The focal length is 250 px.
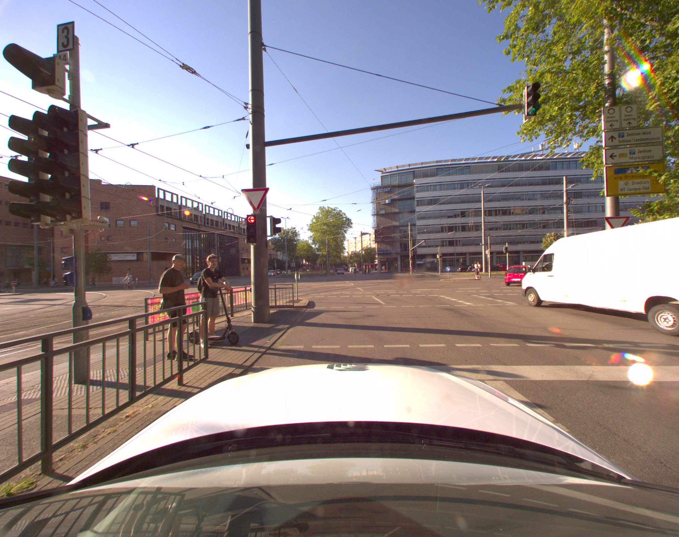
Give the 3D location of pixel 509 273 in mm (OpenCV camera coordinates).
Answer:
(11716, 473, 17970)

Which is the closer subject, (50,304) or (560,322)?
(560,322)

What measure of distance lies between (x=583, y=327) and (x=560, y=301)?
252 cm

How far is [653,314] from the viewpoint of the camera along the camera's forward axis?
5837 millimetres

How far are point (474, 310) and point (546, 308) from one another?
258cm

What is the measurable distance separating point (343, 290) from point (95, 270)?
173ft

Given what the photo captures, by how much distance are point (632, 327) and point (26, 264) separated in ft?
242

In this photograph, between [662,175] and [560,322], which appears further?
[662,175]

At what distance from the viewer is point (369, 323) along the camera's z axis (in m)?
7.15

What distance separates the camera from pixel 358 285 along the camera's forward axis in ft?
73.8

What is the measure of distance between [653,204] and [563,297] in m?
5.52

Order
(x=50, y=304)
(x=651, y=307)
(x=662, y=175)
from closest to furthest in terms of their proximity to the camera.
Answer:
(x=651, y=307) < (x=662, y=175) < (x=50, y=304)

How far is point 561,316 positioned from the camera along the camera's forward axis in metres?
7.67

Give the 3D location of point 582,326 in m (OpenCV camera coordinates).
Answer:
(5.97, 1.47, 6.35)

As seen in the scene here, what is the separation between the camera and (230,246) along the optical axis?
7532 cm

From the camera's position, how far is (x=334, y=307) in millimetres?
10079

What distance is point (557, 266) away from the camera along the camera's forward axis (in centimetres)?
843

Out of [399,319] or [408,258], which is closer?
[399,319]

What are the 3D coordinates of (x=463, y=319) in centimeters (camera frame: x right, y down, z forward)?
(349, 151, 746)

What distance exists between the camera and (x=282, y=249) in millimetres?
69700

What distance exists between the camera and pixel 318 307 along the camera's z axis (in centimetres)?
1029

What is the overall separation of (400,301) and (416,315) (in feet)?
11.9

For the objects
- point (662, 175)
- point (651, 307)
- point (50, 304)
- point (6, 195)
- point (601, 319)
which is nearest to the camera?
point (651, 307)
